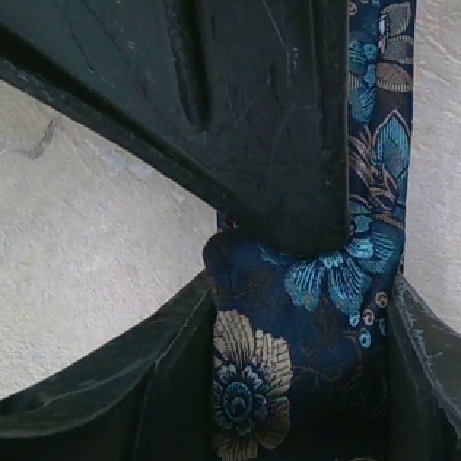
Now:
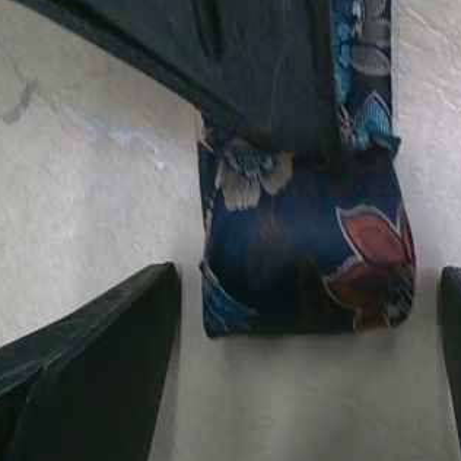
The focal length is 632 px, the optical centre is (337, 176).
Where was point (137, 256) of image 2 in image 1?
[158, 289]
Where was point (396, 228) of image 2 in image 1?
moved
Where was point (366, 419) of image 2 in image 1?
hidden
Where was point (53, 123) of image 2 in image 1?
[75, 158]
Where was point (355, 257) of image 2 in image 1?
moved
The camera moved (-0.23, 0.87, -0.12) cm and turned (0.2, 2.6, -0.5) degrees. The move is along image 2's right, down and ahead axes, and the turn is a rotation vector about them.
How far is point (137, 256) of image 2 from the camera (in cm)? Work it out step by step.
Match in image 1: (158, 289)
Lens distortion: small
With the camera's turn undone = (158, 289) rotated by (-0.2, -2.6, 0.5) degrees = (125, 291)
Shift in y = 291 - 256 = 35 px
Pixels from centre = 291 - 176 = 115 px
Depth = (focal length * move down - pixels from centre * move ahead) / shift = (632 * 0.87 - 115 * (-0.12)) / 35 = (549.84 - (-13.8)) / 35 = 563.64 / 35 = 16.1 cm
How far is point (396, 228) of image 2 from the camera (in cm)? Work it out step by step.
Match in image 1: it moved, so can't triangulate
Depth by eye ≈ 13.6 cm
